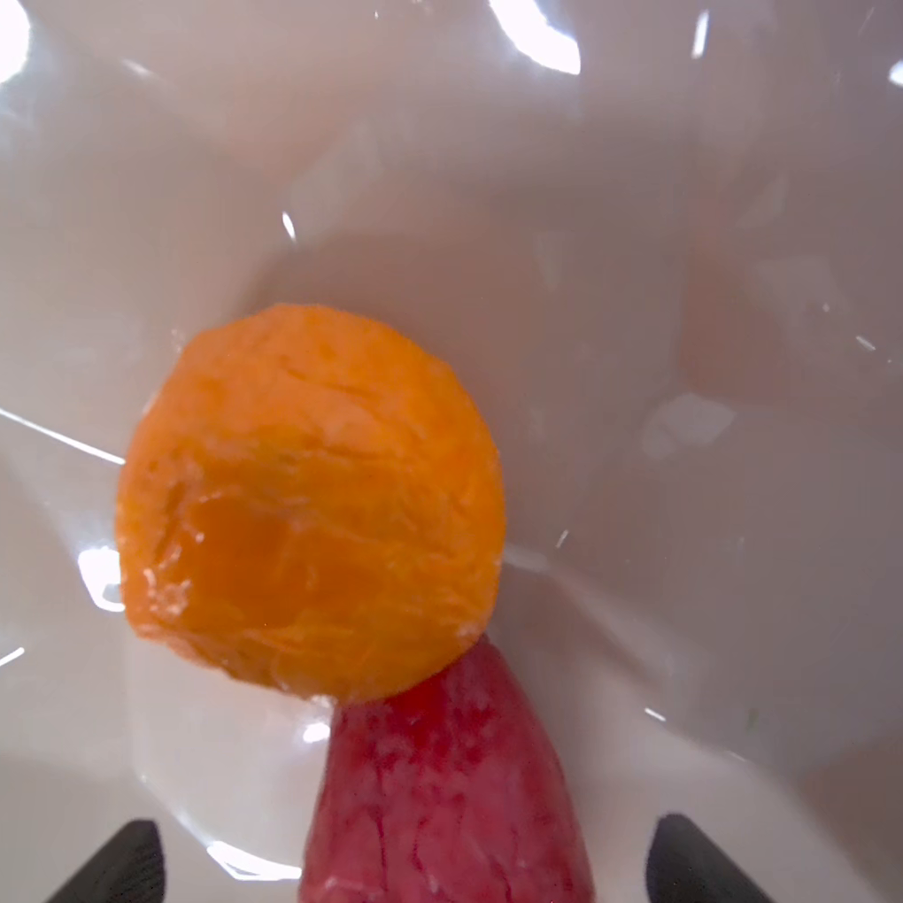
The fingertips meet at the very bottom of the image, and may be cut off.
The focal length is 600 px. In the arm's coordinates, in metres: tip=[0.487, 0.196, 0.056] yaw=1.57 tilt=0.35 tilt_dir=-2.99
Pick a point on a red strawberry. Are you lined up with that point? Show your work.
Red strawberry: pixel (445, 875)
Going straight down, the gripper lands at: (389, 855)
Error right in the picture ≈ 0.009 m
Error up in the picture ≈ 0.002 m
Picture right, in the arm's axes = (cos(yaw), sin(yaw)) = (cos(1.57), sin(1.57)) = (0.001, 1.000)
Picture up, in the arm's axes = (-sin(yaw), cos(yaw)) = (-1.000, 0.001)
Move = error right · picture right + error up · picture up = 0.009 · (0.001, 1.000) + 0.002 · (-1.000, 0.001) = (-0.002, 0.009) m
New position = tip + move = (0.487, 0.196) + (-0.002, 0.009) = (0.485, 0.205) m
Distance to move = √((-0.002)² + 0.009²) = 0.009 m
Lined up (within 0.02 m)? 0.009 < 0.02, so yes
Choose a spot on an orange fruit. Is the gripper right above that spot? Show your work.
Orange fruit: pixel (308, 505)
Going straight down, the gripper lands at: (389, 855)
Error right in the picture ≈ -0.009 m
Error up in the picture ≈ 0.053 m
Picture right, in the arm's axes = (cos(yaw), sin(yaw)) = (cos(1.57), sin(1.57)) = (0.001, 1.000)
Picture up, in the arm's axes = (-sin(yaw), cos(yaw)) = (-1.000, 0.001)
Move = error right · picture right + error up · picture up = -0.009 · (0.001, 1.000) + 0.053 · (-1.000, 0.001) = (-0.053, -0.009) m
New position = tip + move = (0.487, 0.196) + (-0.053, -0.009) = (0.434, 0.187) m
Distance to move = √((-0.053)² + (-0.009)²) = 0.054 m
Lined up (within 0.02 m)? 0.054 ≥ 0.02, so no
